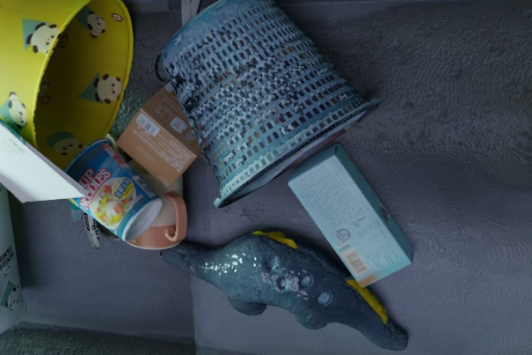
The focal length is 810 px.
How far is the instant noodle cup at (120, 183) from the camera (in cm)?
102.7
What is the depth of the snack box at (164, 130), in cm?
104.6
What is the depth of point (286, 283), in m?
1.03
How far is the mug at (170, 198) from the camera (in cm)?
108.9
